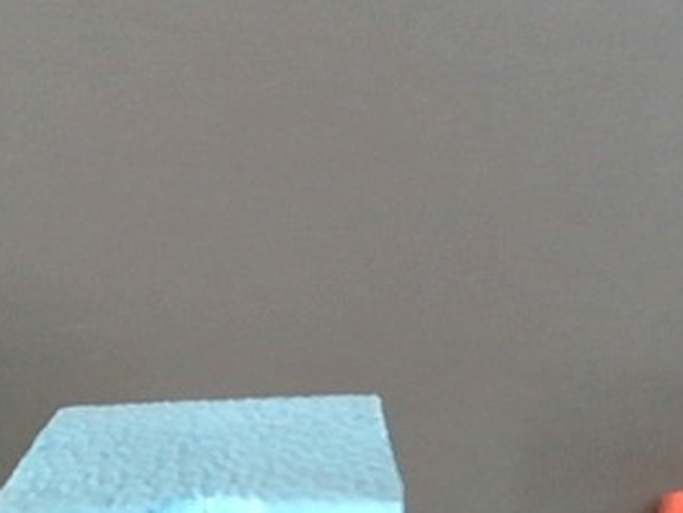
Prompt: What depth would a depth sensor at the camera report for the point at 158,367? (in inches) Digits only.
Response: 21.7

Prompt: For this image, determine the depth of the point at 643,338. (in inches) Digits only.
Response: 22.2

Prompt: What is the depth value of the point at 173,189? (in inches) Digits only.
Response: 20.8

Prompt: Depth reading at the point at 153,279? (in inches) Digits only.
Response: 21.2

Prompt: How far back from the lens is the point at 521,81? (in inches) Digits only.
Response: 20.8

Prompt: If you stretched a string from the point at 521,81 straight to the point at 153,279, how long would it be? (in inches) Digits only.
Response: 8.7

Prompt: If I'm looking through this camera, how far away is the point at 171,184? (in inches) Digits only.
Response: 20.8

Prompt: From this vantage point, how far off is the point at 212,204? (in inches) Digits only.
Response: 20.9

